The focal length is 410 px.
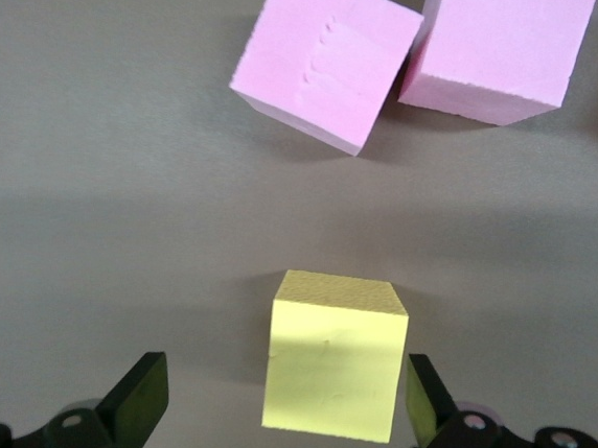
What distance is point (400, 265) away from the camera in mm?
236

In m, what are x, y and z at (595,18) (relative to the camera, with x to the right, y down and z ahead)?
(0.160, -0.111, 0.212)

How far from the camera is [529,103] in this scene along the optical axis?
170 millimetres

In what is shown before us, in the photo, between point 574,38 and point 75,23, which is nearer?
point 574,38

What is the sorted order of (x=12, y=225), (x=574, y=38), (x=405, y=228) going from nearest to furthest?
(x=574, y=38) → (x=405, y=228) → (x=12, y=225)

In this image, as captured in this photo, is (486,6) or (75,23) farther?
(75,23)

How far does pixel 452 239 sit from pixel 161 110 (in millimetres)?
185

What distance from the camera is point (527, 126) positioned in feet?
0.725

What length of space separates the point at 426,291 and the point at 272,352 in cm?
10.3

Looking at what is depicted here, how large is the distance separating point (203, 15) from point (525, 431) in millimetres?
312

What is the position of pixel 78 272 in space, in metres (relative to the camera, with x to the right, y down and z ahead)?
(-0.137, 0.030, 0.255)

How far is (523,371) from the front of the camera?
23.7 centimetres

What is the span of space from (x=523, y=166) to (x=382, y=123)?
8.3cm

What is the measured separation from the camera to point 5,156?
250 mm

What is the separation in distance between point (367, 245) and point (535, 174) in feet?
0.338

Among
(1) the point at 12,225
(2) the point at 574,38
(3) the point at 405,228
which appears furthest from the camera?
(1) the point at 12,225

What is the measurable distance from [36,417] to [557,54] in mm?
357

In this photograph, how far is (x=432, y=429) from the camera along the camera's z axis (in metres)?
0.117

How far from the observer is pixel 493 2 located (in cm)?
16.1

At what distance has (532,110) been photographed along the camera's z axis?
0.578 ft

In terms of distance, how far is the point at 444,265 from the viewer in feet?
0.768

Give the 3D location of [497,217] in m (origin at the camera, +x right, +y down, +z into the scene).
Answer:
(0.114, -0.004, 0.228)
